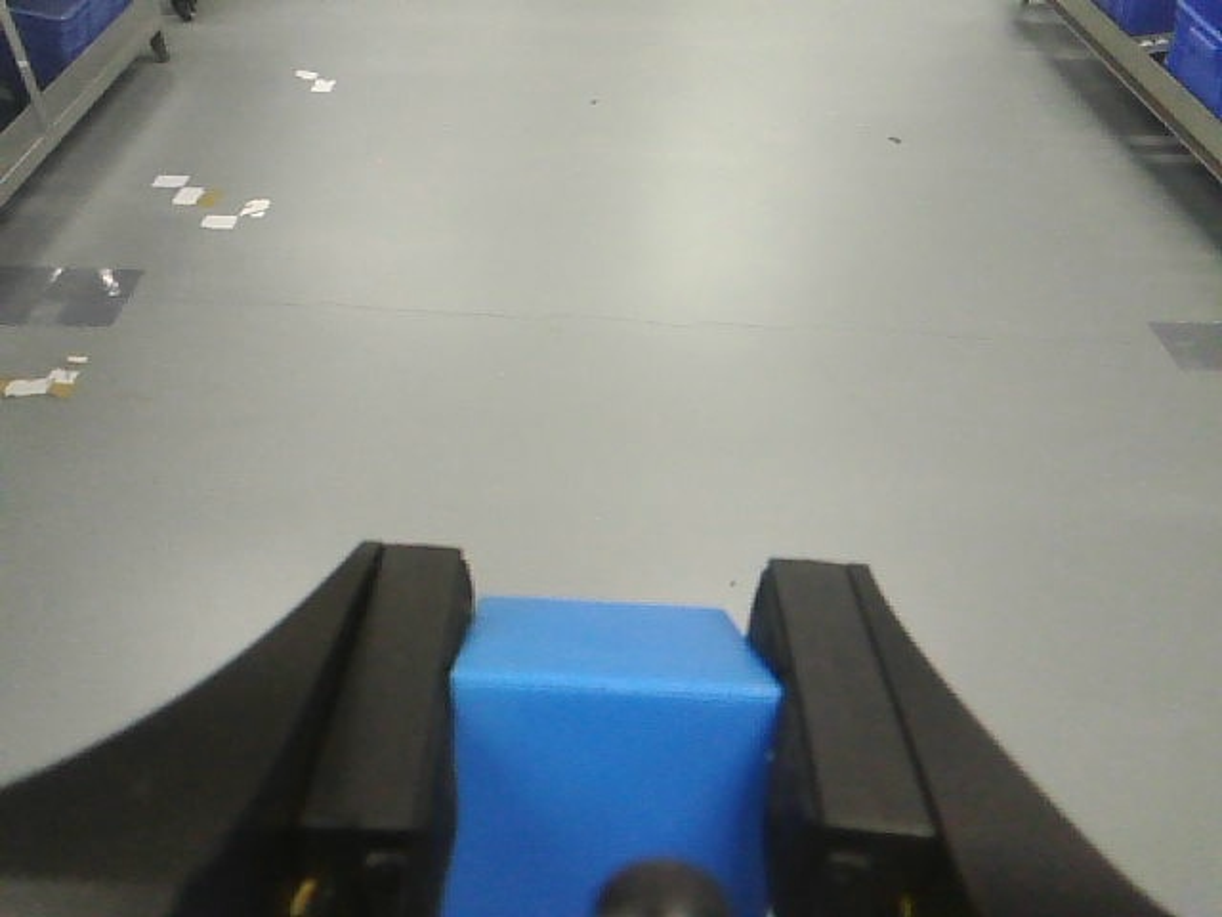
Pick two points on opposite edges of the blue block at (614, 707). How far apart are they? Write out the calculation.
Physical size: about 3.5 cm
Edges: (610, 876), (617, 605)
Apparent size = sqrt((617 - 610)^2 + (876 - 605)^2) = 271 px
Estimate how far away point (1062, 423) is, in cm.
152.3
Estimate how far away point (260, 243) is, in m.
1.84
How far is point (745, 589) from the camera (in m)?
1.27
